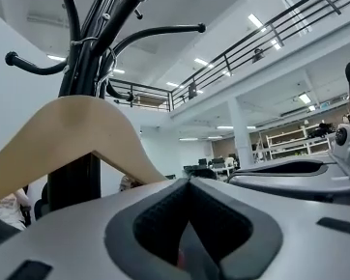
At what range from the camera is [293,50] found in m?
1.76

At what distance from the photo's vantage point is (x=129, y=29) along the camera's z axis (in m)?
4.17

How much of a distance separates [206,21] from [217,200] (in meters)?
5.41

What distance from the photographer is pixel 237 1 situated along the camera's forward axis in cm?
285.5

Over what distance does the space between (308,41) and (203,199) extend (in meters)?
3.08

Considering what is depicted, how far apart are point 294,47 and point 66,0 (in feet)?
10.13

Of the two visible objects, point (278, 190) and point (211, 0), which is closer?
point (278, 190)

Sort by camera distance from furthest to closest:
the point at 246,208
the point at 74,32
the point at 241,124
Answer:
1. the point at 241,124
2. the point at 74,32
3. the point at 246,208

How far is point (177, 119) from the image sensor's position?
488.3 cm

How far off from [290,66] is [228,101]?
1.50m

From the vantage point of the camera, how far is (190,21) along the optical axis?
3.78 meters

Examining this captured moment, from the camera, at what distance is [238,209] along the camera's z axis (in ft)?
0.23

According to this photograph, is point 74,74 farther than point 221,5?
No

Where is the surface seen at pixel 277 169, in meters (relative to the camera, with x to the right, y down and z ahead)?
(0.106, 0.035, 0.134)

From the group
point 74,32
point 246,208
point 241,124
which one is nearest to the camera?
point 246,208

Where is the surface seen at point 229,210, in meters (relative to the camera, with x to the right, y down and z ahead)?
(0.028, 0.039, 0.073)

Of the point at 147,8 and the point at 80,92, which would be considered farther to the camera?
the point at 147,8

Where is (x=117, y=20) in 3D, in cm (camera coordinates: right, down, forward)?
(-5.7, -10.9, 10.3)

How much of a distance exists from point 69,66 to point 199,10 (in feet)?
16.76

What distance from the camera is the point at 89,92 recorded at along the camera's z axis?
169mm

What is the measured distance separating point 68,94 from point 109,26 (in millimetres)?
95

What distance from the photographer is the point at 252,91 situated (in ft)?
9.20

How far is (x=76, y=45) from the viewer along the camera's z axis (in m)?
0.15
